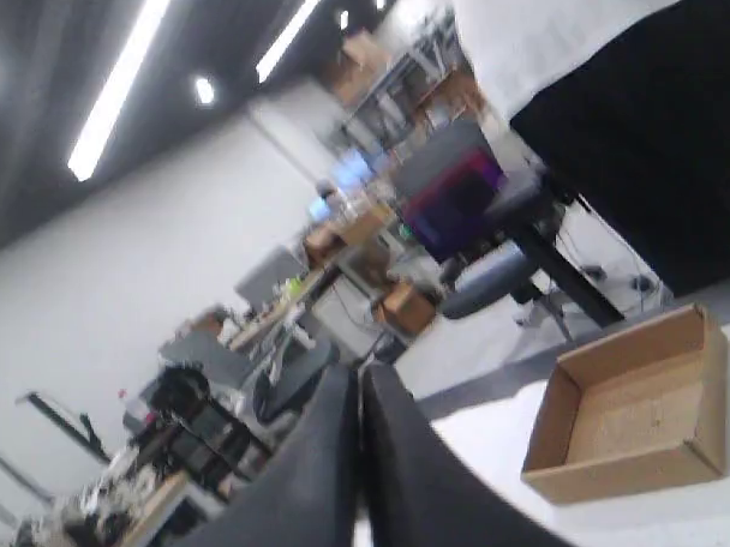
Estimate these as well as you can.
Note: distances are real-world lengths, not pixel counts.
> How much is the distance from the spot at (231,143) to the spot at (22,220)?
approximately 1.92 m
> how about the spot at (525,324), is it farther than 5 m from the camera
no
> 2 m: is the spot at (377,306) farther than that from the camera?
yes
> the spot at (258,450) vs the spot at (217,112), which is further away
the spot at (217,112)
